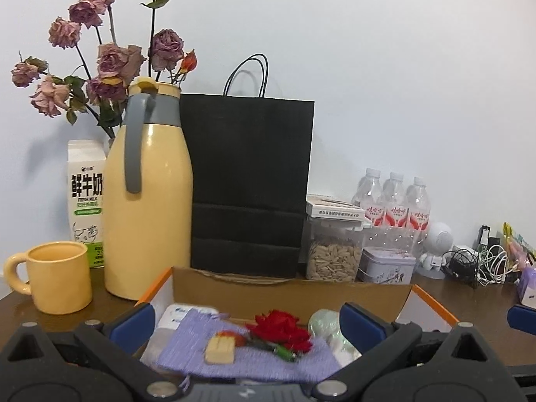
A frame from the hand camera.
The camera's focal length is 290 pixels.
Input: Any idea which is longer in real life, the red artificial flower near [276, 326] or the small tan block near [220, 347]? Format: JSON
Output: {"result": "red artificial flower"}
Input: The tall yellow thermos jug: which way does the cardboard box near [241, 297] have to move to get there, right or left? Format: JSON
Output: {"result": "left"}
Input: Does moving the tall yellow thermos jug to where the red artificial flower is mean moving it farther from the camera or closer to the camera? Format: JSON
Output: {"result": "closer"}
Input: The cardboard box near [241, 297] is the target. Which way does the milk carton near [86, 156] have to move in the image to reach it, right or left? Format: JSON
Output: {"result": "right"}
